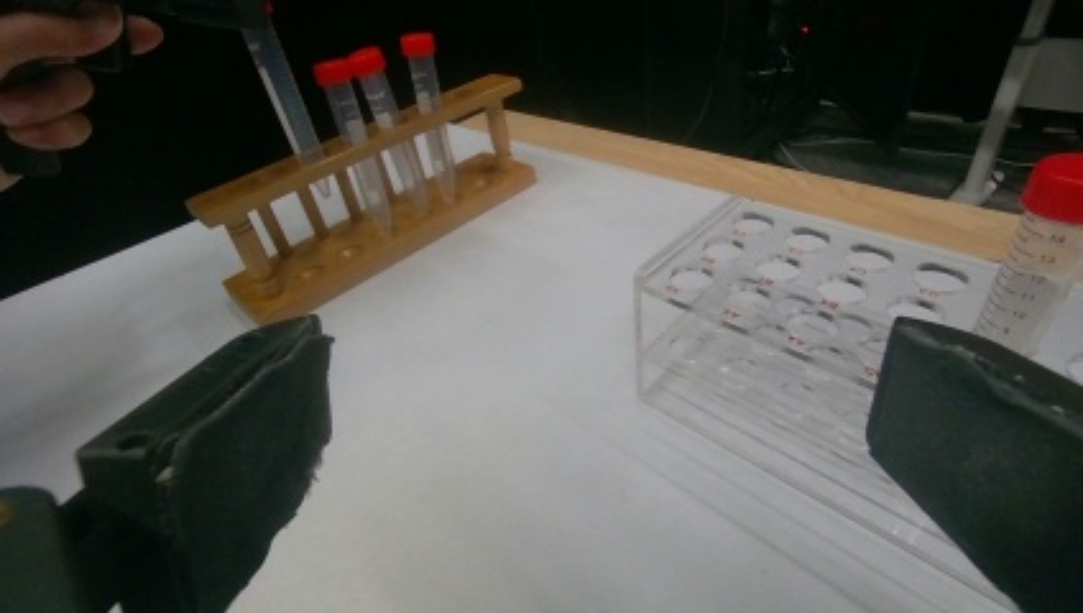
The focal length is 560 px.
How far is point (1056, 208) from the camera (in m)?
0.14
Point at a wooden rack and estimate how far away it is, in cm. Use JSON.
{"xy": [295, 277], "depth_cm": 36.9}
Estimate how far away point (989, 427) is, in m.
0.07
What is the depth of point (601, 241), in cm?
38.0
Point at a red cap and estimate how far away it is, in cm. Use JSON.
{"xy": [1053, 185], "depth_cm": 13.7}
